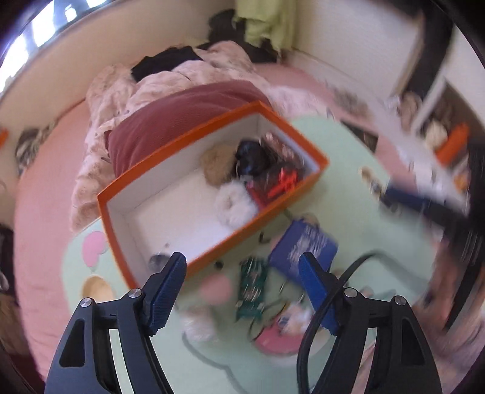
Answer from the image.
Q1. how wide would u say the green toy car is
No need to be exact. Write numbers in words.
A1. Three centimetres.

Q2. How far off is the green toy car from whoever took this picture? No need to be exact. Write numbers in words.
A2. Nineteen centimetres.

